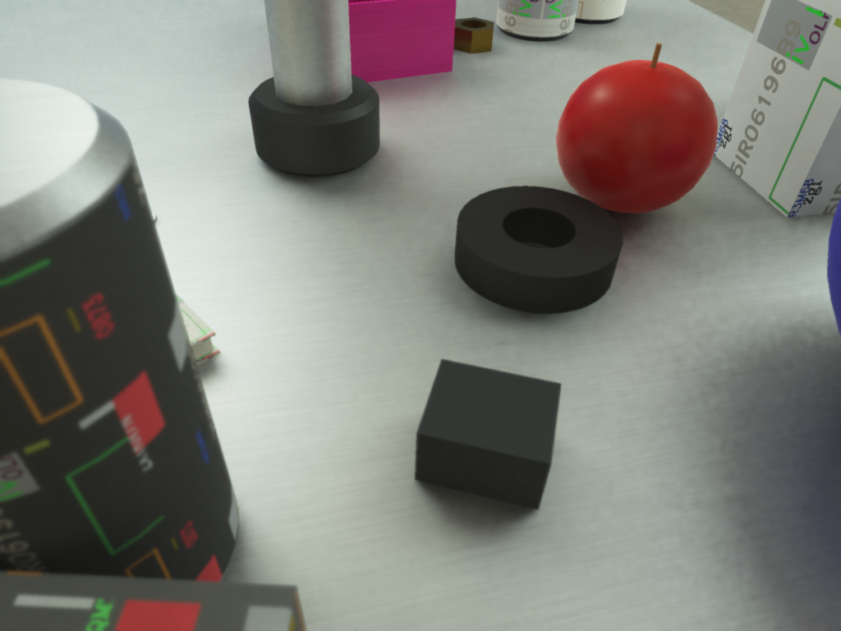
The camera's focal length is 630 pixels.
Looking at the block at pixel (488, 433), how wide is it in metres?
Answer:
0.039 m
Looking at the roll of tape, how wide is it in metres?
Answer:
0.067 m
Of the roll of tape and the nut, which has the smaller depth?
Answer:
The roll of tape
